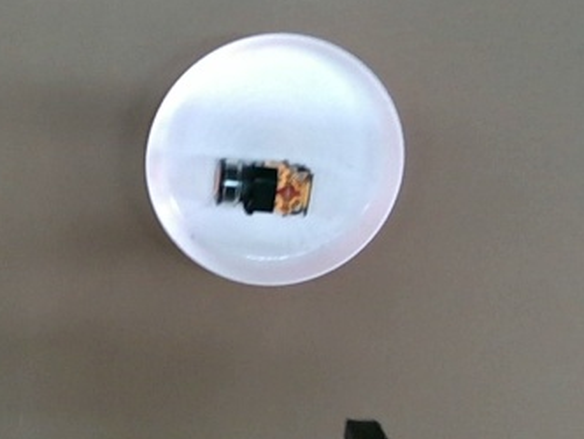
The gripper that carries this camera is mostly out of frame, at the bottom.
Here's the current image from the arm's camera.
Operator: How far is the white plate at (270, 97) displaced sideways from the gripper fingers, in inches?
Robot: I'd say 2.6 inches to the right.
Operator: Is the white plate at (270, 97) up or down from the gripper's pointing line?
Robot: Move the gripper up.
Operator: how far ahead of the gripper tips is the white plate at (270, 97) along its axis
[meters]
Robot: Approximately 0.329 meters.
